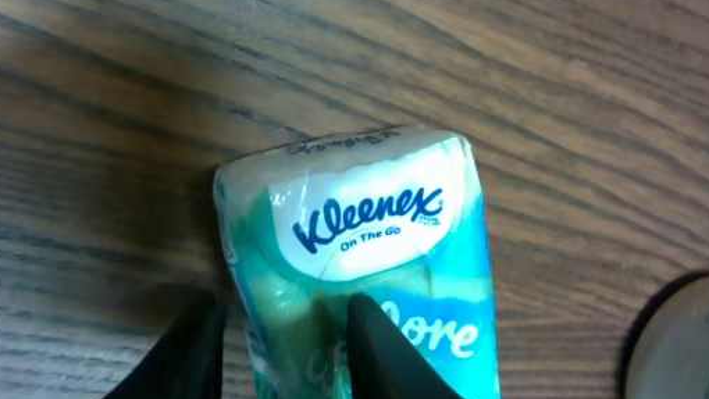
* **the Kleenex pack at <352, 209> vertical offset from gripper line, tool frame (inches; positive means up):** 1
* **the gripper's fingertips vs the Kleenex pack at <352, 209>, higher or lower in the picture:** lower
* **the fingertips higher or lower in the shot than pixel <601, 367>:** higher
